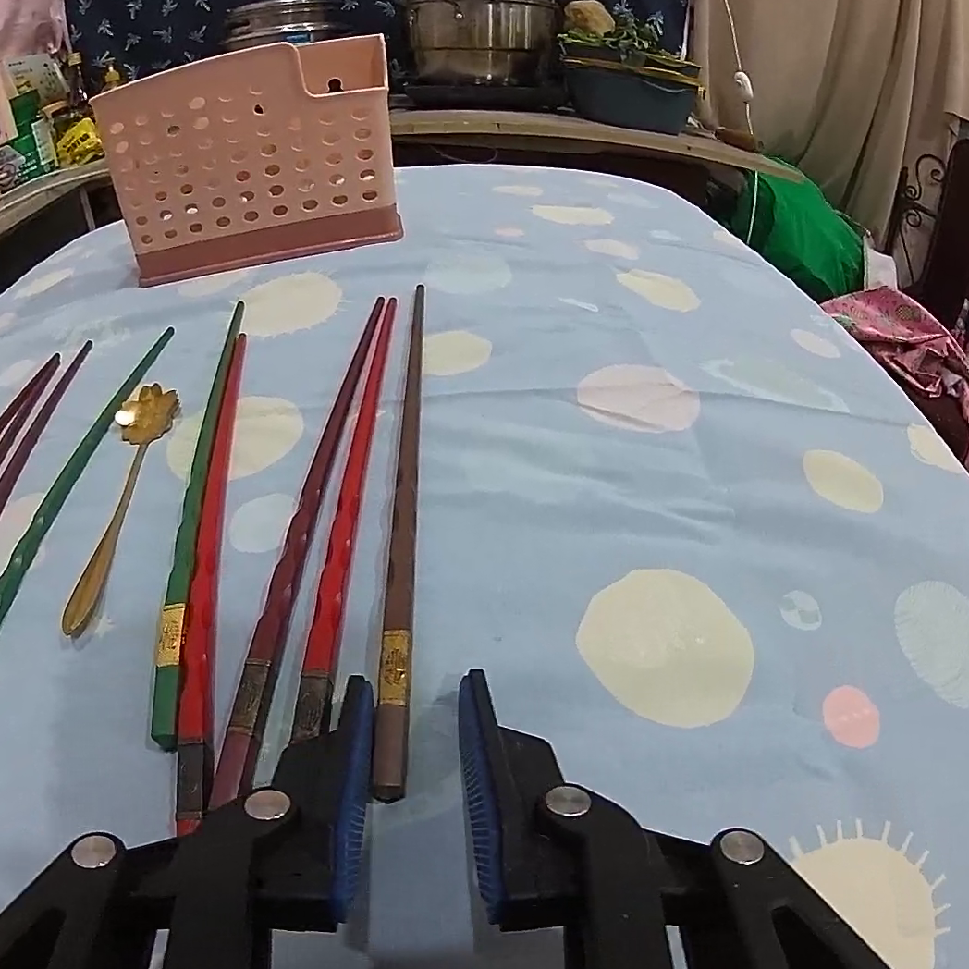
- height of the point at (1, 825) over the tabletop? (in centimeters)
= 0.0
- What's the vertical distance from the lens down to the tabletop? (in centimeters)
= 12.1
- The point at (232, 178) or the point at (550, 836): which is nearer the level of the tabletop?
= point at (550, 836)
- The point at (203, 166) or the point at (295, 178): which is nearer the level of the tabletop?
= point at (295, 178)
